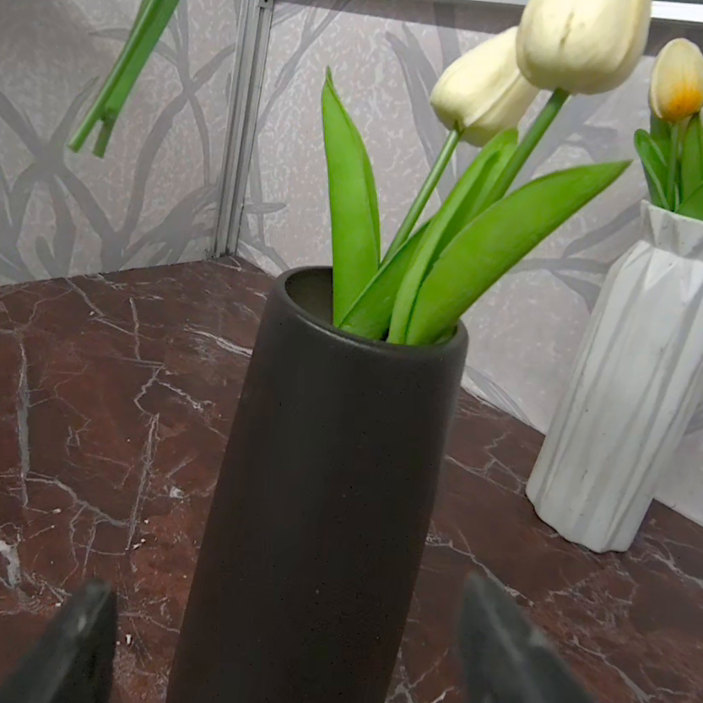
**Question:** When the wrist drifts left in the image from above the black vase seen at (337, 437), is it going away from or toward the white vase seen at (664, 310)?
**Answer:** away from

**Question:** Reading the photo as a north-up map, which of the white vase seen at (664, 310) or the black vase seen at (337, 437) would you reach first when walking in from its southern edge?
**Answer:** the black vase

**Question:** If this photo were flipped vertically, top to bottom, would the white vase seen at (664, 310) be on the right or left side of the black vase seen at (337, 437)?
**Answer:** right

